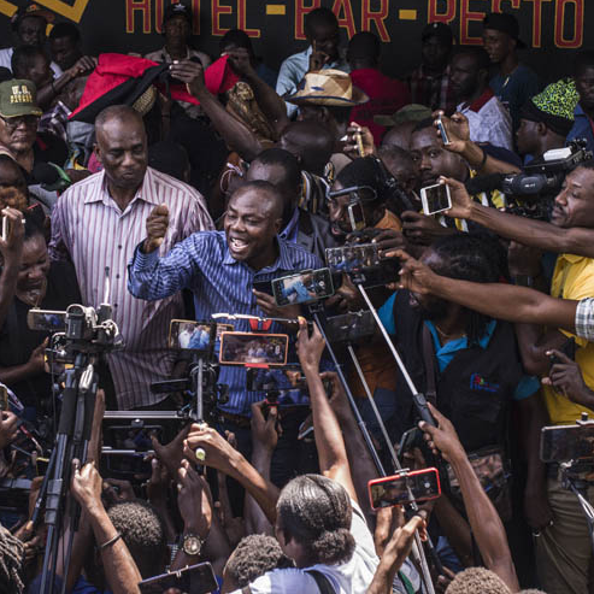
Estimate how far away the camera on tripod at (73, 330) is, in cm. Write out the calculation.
Edges: (28, 326), (118, 327)
Actual span ≈ 28.6 cm
Apparent span = √((118 − 28)² + (327 − 326)²) = 90 px
Focal length ≈ 1160 px
Distance from the camera = focal length × actual span ÷ apparent span = 1160 × 28.6 ÷ 90 = 368.6 cm
